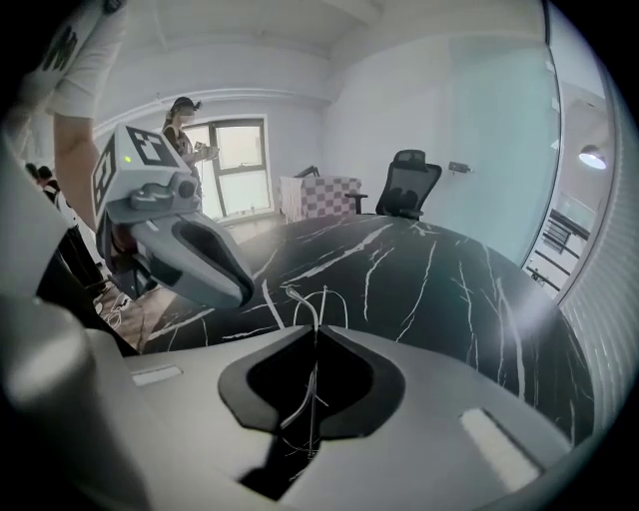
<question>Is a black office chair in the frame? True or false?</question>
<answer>True</answer>
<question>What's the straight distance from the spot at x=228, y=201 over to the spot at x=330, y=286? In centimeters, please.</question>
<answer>315.9</answer>
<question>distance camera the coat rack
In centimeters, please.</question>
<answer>Not in frame</answer>
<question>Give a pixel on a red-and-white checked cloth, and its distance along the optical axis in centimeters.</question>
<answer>x=324, y=195, 133.1 centimetres</answer>
